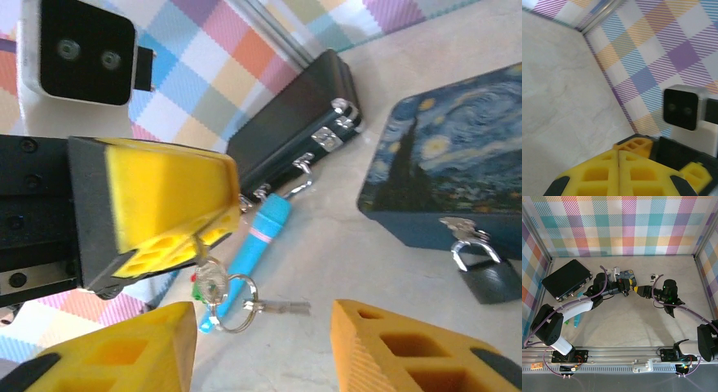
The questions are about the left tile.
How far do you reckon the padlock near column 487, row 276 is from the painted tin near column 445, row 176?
75 millimeters
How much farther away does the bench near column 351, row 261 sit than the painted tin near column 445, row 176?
125 millimeters
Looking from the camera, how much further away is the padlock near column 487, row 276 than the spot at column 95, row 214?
114 millimeters
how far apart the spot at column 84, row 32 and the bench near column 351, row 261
318 millimeters
